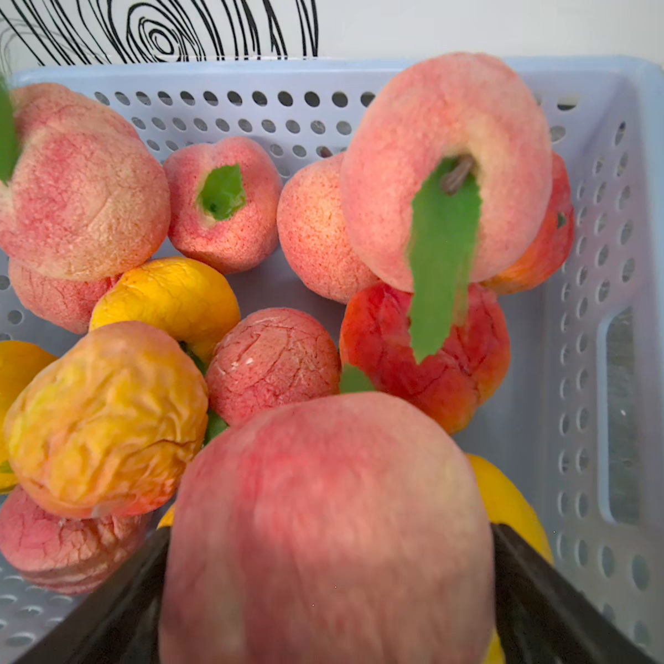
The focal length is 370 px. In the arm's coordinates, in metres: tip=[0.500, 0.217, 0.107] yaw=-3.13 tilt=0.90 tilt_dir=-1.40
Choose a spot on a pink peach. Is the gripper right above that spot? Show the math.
Pink peach: pixel (326, 528)
Going straight down, the gripper lands at: (336, 542)
Error right in the image ≈ 0.004 m
Error up in the image ≈ 0.004 m
Image right, in the arm's axes = (cos(yaw), sin(yaw)) = (cos(-3.13), sin(-3.13)) = (-1.000, -0.012)
Image up, in the arm's axes = (-sin(yaw), cos(yaw)) = (0.012, -1.000)
Move = error right · image right + error up · image up = 0.004 · (-1.000, -0.012) + 0.004 · (0.012, -1.000) = (-0.004, -0.004) m
Target = tip + move = (0.500, 0.217) + (-0.004, -0.004) = (0.496, 0.213) m
Length of the move = √((-0.004)² + (-0.004)²) = 0.006 m
Lined up (within 0.02 m)? 0.006 < 0.02, so yes
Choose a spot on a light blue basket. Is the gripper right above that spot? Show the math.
Light blue basket: pixel (643, 345)
Going straight down, the gripper lands at: (336, 542)
Error right in the image ≈ 0.094 m
Error up in the image ≈ 0.051 m
Image right, in the arm's axes = (cos(yaw), sin(yaw)) = (cos(-3.13), sin(-3.13)) = (-1.000, -0.012)
Image up, in the arm's axes = (-sin(yaw), cos(yaw)) = (0.012, -1.000)
Move = error right · image right + error up · image up = 0.094 · (-1.000, -0.012) + 0.051 · (0.012, -1.000) = (-0.093, -0.052) m
Target = tip + move = (0.500, 0.217) + (-0.093, -0.052) = (0.407, 0.165) m
Length of the move = √((-0.093)² + (-0.052)²) = 0.107 m
Lined up (within 0.02 m)? 0.107 ≥ 0.02, so no
